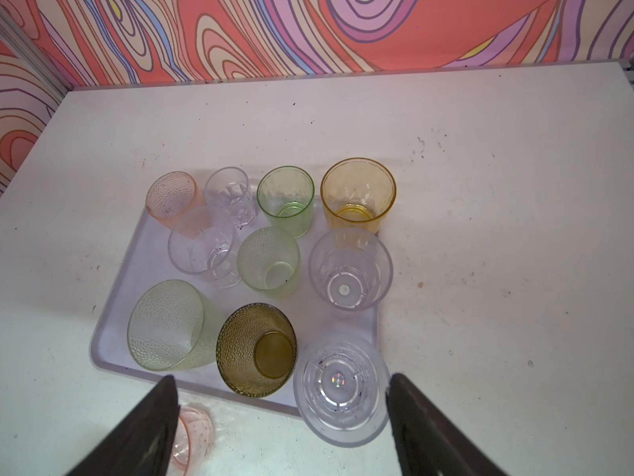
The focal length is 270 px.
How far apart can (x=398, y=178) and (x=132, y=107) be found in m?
0.58

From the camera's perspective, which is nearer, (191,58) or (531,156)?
(531,156)

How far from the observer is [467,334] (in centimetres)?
33.7

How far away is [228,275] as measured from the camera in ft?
1.22

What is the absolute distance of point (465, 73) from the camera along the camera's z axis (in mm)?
513

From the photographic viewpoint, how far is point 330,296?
350mm

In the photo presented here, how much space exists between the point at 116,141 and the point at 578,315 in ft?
2.53

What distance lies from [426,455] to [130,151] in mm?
617

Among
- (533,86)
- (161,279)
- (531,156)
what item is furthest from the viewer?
(533,86)

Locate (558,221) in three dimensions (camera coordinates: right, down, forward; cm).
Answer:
(30.5, -2.0, 39.2)

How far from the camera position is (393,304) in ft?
1.16

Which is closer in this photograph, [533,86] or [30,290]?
[30,290]

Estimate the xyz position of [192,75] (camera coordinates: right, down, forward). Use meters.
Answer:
(-0.288, -0.350, 0.578)

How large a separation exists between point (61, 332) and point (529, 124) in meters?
0.77

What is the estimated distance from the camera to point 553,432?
0.30 meters

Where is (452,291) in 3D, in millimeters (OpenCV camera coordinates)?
(163, 62, 357)

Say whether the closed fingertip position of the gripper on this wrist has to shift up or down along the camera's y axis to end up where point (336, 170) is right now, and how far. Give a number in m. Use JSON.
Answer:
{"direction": "up", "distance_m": 0.127}

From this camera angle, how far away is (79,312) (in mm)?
359

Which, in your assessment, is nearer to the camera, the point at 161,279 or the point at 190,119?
the point at 161,279

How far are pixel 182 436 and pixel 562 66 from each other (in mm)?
766

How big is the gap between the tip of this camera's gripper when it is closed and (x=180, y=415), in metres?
0.22

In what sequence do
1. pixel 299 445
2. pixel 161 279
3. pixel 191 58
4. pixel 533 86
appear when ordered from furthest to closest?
pixel 191 58 > pixel 533 86 > pixel 161 279 > pixel 299 445

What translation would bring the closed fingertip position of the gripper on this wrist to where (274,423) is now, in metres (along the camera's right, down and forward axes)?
(-0.035, 0.148, 0.208)

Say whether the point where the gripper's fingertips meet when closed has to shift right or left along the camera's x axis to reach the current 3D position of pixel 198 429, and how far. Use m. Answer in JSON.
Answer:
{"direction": "left", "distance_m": 0.106}

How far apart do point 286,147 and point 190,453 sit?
0.41 meters

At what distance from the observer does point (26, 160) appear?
0.50 metres

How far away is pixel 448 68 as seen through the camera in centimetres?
53.9
